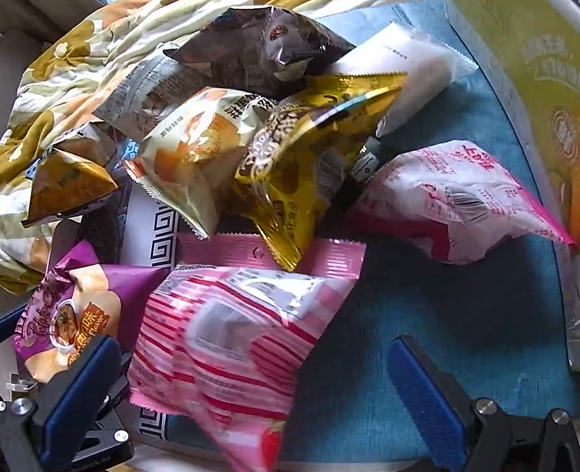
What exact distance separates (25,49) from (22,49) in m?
0.017

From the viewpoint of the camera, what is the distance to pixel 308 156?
0.489ft

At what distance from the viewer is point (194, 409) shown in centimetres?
12.0

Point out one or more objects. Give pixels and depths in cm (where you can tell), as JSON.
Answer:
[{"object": "teal cloth", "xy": [430, 309], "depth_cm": 15.3}, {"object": "floral quilt", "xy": [56, 103], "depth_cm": 70.2}, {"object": "dark grey bag", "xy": [266, 47], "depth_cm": 17.7}, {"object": "yellow-green box", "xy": [560, 103]}, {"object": "pink striped packet", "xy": [226, 350], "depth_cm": 12.2}, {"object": "pale pink packet", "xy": [451, 201], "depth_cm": 12.0}]

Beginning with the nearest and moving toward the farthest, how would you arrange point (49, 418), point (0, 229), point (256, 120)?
point (49, 418) < point (256, 120) < point (0, 229)

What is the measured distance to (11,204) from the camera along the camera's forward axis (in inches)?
23.33

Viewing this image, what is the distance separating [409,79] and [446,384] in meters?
0.180

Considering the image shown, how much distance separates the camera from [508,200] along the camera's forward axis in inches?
4.74

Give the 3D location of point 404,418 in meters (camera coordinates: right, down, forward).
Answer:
(0.061, 0.091, 0.134)

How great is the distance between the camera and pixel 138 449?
15.1 centimetres

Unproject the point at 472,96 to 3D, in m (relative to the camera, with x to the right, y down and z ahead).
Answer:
(0.140, -0.104, 0.191)

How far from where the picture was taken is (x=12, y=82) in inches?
30.99

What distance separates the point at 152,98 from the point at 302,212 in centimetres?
15.7

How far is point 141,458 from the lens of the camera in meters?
0.142

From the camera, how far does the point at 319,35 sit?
19.0cm

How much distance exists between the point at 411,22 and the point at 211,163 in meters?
0.245

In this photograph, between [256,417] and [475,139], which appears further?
[475,139]

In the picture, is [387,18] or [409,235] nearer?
[409,235]
